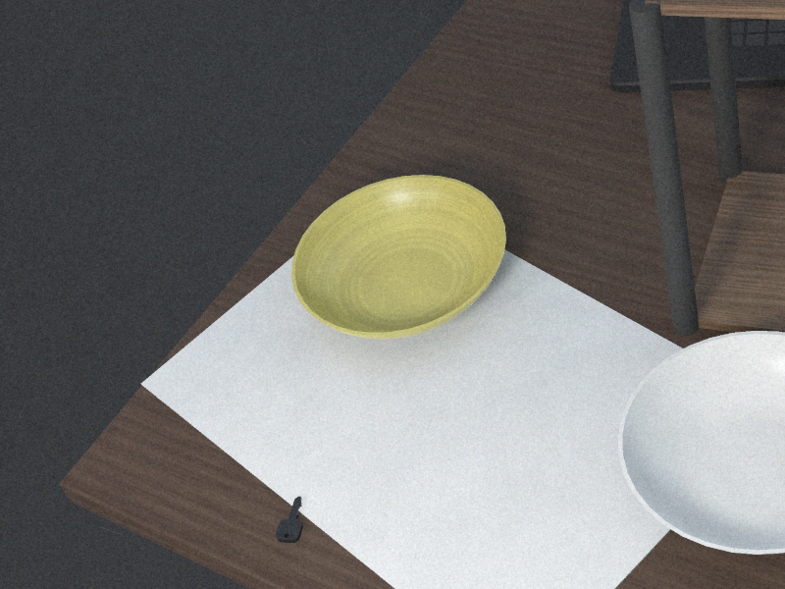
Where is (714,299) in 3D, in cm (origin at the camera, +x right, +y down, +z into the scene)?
(24.7, 0.4, 110.4)

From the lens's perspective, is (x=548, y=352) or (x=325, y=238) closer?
(x=548, y=352)

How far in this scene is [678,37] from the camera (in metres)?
1.319

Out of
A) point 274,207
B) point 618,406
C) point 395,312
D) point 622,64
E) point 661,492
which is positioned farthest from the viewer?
point 274,207

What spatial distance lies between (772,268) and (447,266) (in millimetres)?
262

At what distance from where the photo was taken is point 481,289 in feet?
3.684

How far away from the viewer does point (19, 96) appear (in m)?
2.886

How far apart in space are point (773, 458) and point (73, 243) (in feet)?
5.769

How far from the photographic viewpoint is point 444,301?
1.173 m

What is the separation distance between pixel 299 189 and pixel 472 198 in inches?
51.80

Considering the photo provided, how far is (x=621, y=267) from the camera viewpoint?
3.809ft

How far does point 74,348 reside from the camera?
236.0cm

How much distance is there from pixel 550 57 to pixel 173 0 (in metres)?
1.782

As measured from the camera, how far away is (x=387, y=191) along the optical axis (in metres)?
1.236

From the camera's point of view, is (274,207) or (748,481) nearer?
(748,481)

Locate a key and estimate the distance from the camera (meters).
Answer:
[290, 525], 1.058 meters

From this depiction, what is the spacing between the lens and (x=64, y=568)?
6.754 ft

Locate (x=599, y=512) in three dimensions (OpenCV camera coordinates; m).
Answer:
(0.144, 0.153, 1.009)
